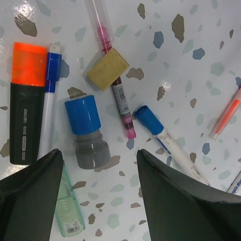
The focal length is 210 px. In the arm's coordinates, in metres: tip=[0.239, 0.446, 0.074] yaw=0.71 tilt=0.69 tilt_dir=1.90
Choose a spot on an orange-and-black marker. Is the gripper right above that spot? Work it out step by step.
Orange-and-black marker: pixel (25, 112)
Where the gripper would land: (87, 139)
Error right in the picture: about -0.050 m
Error up in the picture: about 0.025 m
Picture right, in the arm's axes = (cos(yaw), sin(yaw)) = (cos(0.71), sin(0.71)) = (0.758, 0.652)
Picture up, in the arm's axes = (-sin(yaw), cos(yaw)) = (-0.652, 0.758)
Move = error right * picture right + error up * picture up = -0.050 * (0.758, 0.652) + 0.025 * (-0.652, 0.758) = (-0.054, -0.014) m
Goal = tip + move = (0.239, 0.446) + (-0.054, -0.014) = (0.185, 0.432) m
Length of the move = sqrt((-0.054)^2 + (-0.014)^2) = 0.056 m
Lined up (within 0.02 m)? 0.056 >= 0.02, so no
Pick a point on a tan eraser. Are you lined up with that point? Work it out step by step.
Tan eraser: pixel (108, 69)
Where the gripper would land: (87, 139)
Error right in the picture: about 0.021 m
Error up in the picture: about 0.061 m
Picture right, in the arm's axes = (cos(yaw), sin(yaw)) = (cos(0.71), sin(0.71)) = (0.758, 0.652)
Picture up, in the arm's axes = (-sin(yaw), cos(yaw)) = (-0.652, 0.758)
Move = error right * picture right + error up * picture up = 0.021 * (0.758, 0.652) + 0.061 * (-0.652, 0.758) = (-0.024, 0.060) m
Goal = tip + move = (0.239, 0.446) + (-0.024, 0.060) = (0.215, 0.506) m
Length of the move = sqrt((-0.024)^2 + 0.060^2) = 0.065 m
Lined up (within 0.02 m)? 0.065 >= 0.02, so no
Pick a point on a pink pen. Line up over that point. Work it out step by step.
Pink pen: pixel (122, 110)
Where the gripper would land: (87, 139)
Error right in the picture: about 0.040 m
Error up in the picture: about 0.022 m
Picture right, in the arm's axes = (cos(yaw), sin(yaw)) = (cos(0.71), sin(0.71)) = (0.758, 0.652)
Picture up, in the arm's axes = (-sin(yaw), cos(yaw)) = (-0.652, 0.758)
Move = error right * picture right + error up * picture up = 0.040 * (0.758, 0.652) + 0.022 * (-0.652, 0.758) = (0.016, 0.043) m
Goal = tip + move = (0.239, 0.446) + (0.016, 0.043) = (0.255, 0.489) m
Length of the move = sqrt(0.016^2 + 0.043^2) = 0.046 m
Lined up before the move (within 0.02 m)? 0.046 >= 0.02, so no
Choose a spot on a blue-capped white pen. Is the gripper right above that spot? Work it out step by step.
Blue-capped white pen: pixel (165, 138)
Where the gripper would land: (87, 139)
Error right in the picture: about 0.087 m
Error up in the picture: about -0.010 m
Picture right, in the arm's axes = (cos(yaw), sin(yaw)) = (cos(0.71), sin(0.71)) = (0.758, 0.652)
Picture up, in the arm's axes = (-sin(yaw), cos(yaw)) = (-0.652, 0.758)
Move = error right * picture right + error up * picture up = 0.087 * (0.758, 0.652) + (-0.010) * (-0.652, 0.758) = (0.072, 0.049) m
Goal = tip + move = (0.239, 0.446) + (0.072, 0.049) = (0.311, 0.495) m
Length of the move = sqrt(0.072^2 + 0.049^2) = 0.087 m
Lined up (within 0.02 m)? 0.087 >= 0.02, so no
